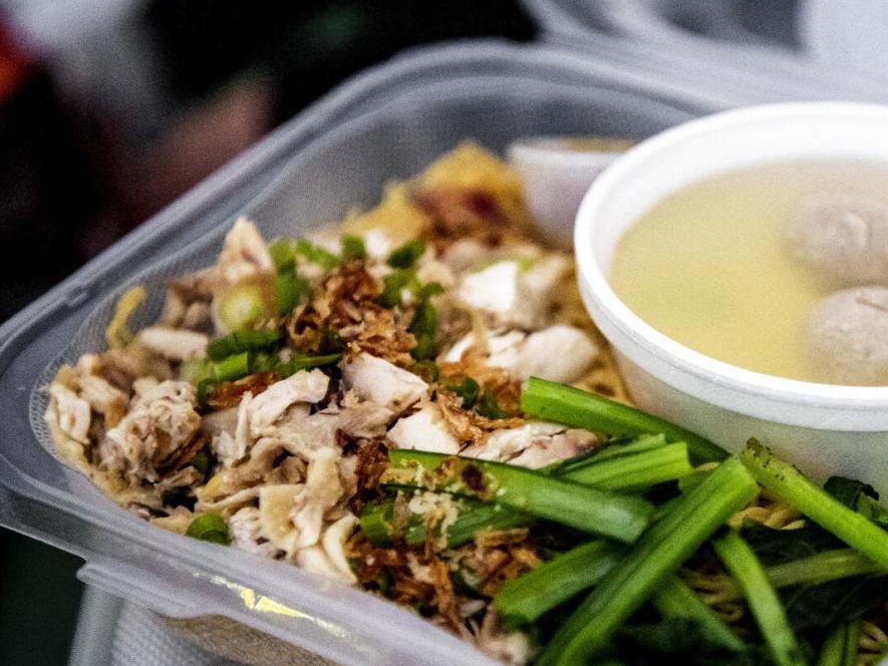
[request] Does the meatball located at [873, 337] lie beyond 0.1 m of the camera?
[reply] Yes.
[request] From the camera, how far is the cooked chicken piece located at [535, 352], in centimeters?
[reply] The cooked chicken piece located at [535, 352] lies at roughly 32 cm from the camera.
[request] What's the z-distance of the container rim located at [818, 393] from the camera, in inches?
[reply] The container rim located at [818, 393] is at a depth of 11 in.
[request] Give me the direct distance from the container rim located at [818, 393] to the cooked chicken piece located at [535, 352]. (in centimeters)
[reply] Measured point to point, the container rim located at [818, 393] and the cooked chicken piece located at [535, 352] are 7 cm apart.
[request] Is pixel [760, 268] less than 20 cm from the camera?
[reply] No.
